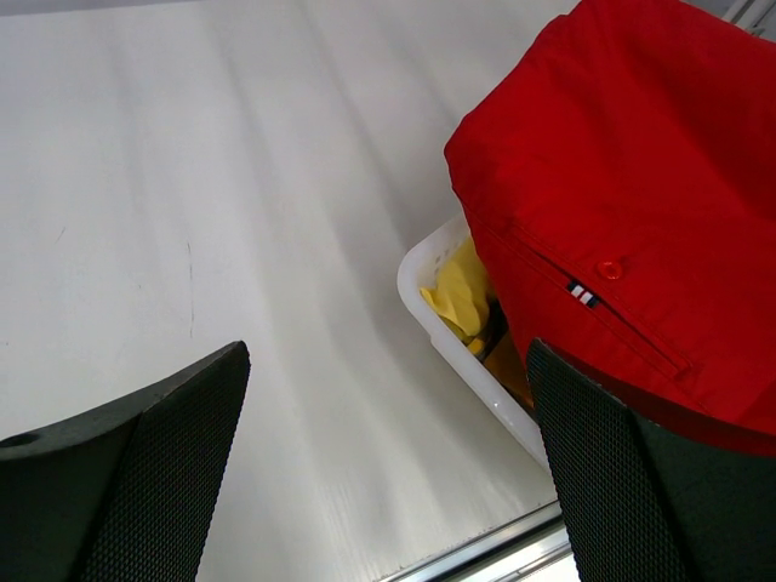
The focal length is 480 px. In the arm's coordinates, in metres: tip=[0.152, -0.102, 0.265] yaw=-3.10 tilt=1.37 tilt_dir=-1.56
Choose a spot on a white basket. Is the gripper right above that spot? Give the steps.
White basket: pixel (467, 358)
Spot straight below the gripper: (349, 469)
Gap right in the picture ≈ 0.074 m
Gap up in the picture ≈ 0.059 m
Picture right, in the arm's axes = (cos(yaw), sin(yaw)) = (cos(-3.10), sin(-3.10)) = (-0.999, -0.042)
Picture up, in the arm's axes = (-sin(yaw), cos(yaw)) = (0.042, -0.999)
Move = gap right × picture right + gap up × picture up = 0.074 × (-0.999, -0.042) + 0.059 × (0.042, -0.999) = (-0.071, -0.062) m
Target = tip + move = (0.152, -0.102) + (-0.071, -0.062) = (0.081, -0.164) m
Distance to move = √((-0.071)² + (-0.062)²) = 0.094 m
Lined up (within 0.02 m)? 0.094 ≥ 0.02, so no
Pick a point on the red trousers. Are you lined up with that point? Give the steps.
Red trousers: pixel (631, 206)
Spot straight below the gripper: (349, 469)
Gap right in the picture ≈ 0.172 m
Gap up in the picture ≈ 0.141 m
Picture right, in the arm's axes = (cos(yaw), sin(yaw)) = (cos(-3.10), sin(-3.10)) = (-0.999, -0.042)
Picture up, in the arm's axes = (-sin(yaw), cos(yaw)) = (0.042, -0.999)
Move = gap right × picture right + gap up × picture up = 0.172 × (-0.999, -0.042) + 0.141 × (0.042, -0.999) = (-0.166, -0.148) m
Target = tip + move = (0.152, -0.102) + (-0.166, -0.148) = (-0.014, -0.250) m
Distance to move = √((-0.166)² + (-0.148)²) = 0.222 m
Lined up (within 0.02 m)? 0.222 ≥ 0.02, so no
